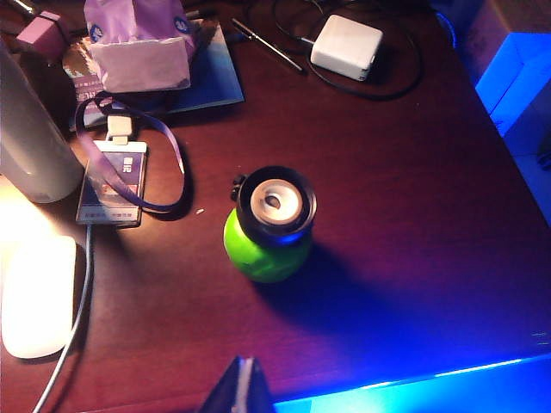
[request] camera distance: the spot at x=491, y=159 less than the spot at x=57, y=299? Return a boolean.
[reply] false
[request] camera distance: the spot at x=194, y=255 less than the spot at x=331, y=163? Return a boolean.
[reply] true
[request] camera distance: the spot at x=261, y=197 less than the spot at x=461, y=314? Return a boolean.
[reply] true
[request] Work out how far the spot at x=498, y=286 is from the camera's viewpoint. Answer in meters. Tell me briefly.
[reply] Maybe 0.398 m.
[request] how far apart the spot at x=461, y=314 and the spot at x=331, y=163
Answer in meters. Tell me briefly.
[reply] roughly 0.210 m
